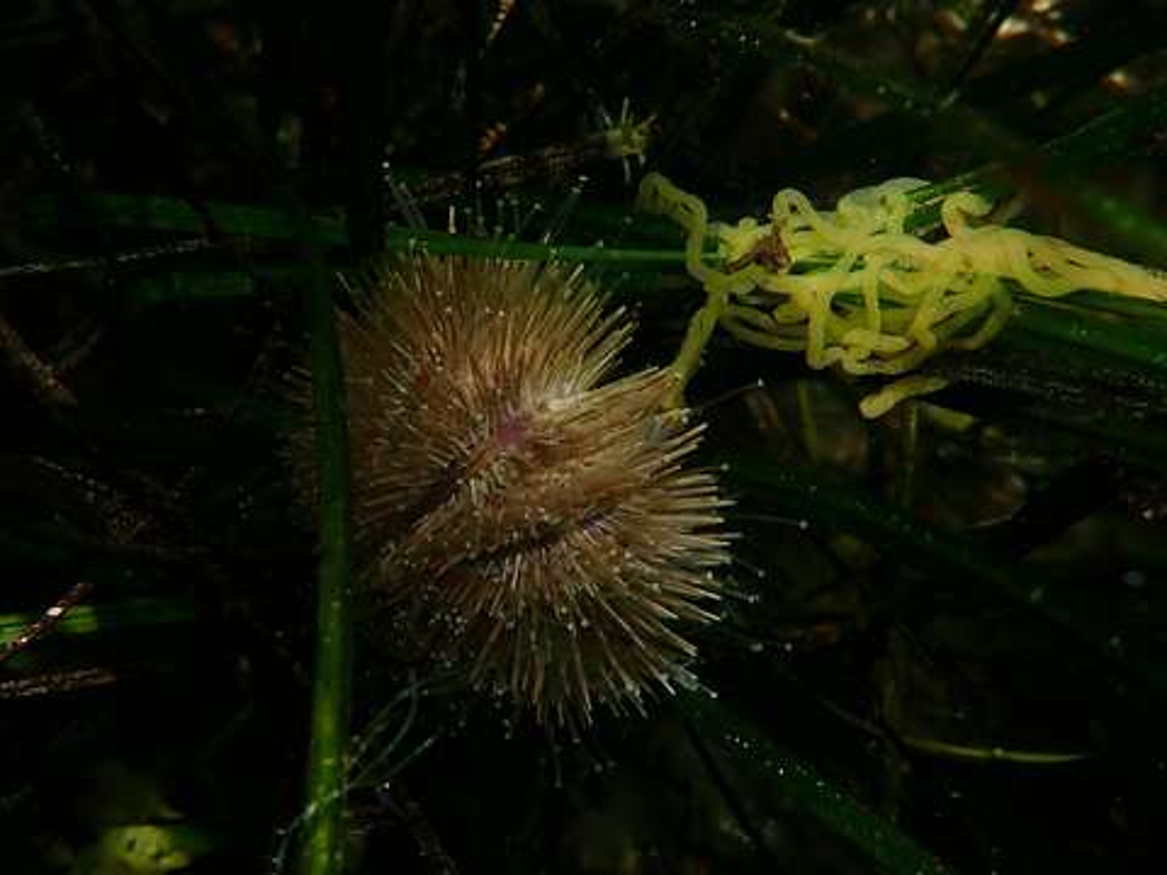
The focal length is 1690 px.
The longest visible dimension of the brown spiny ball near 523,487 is 1.9 inches.
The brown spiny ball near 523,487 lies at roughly 6.3 inches from the camera.
